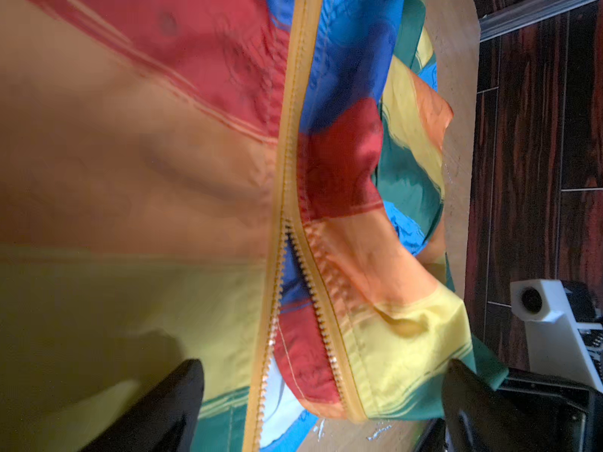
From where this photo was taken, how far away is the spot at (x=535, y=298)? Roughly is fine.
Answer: about 20 cm
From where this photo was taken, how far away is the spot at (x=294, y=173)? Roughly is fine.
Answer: about 13 cm
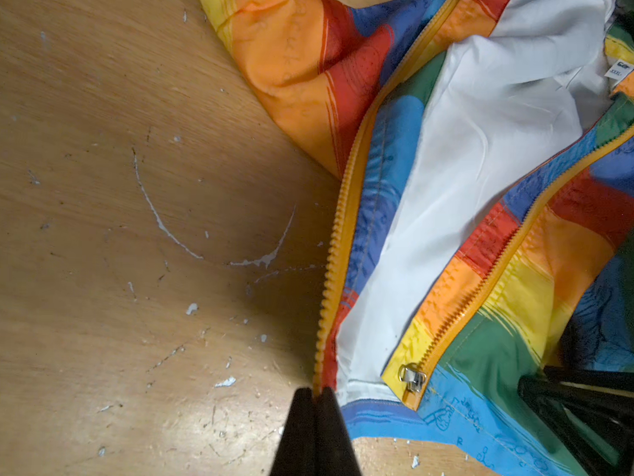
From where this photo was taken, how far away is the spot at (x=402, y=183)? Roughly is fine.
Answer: about 16 cm
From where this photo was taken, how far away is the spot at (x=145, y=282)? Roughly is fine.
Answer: about 16 cm
